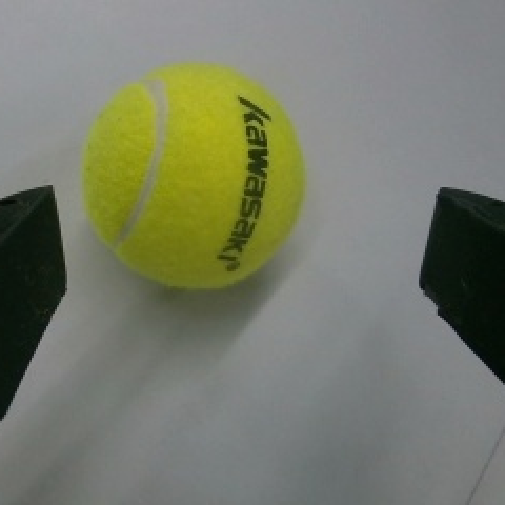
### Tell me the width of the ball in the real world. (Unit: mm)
60

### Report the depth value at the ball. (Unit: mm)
108

